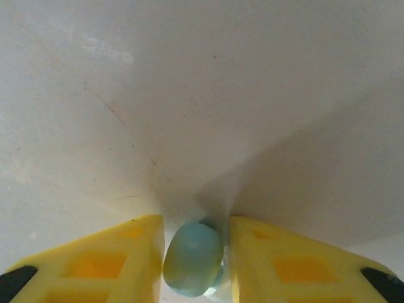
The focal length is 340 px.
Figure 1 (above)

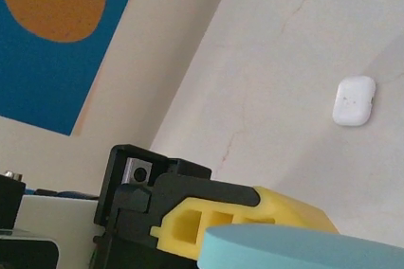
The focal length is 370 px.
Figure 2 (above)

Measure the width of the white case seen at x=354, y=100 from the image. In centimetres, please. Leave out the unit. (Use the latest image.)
4

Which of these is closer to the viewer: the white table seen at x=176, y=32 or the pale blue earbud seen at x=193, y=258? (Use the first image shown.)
white table

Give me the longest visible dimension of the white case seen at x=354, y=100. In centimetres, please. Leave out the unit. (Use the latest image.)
6

